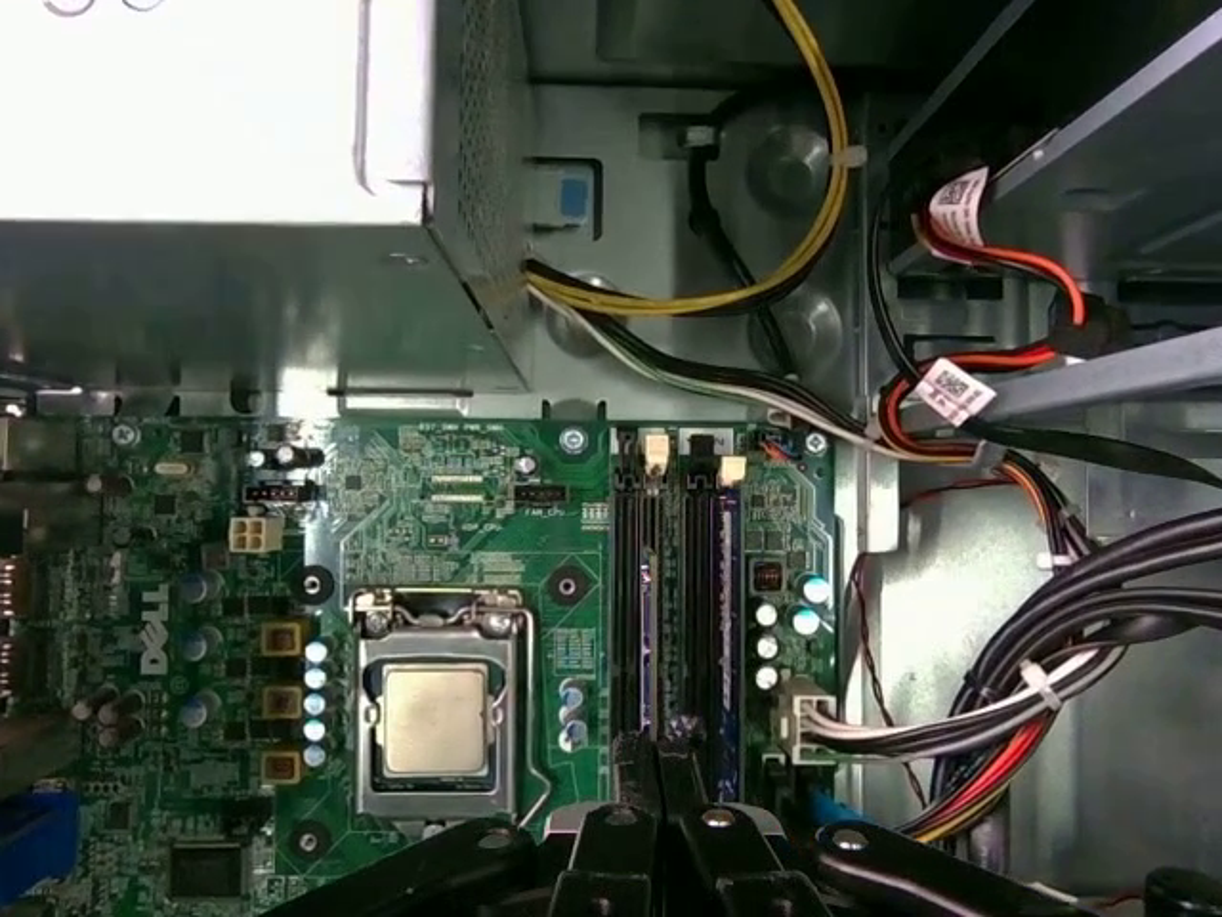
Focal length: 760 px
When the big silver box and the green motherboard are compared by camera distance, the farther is the green motherboard.
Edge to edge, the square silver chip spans 1.2 inches.
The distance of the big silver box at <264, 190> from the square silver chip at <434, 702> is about 6.5 inches.
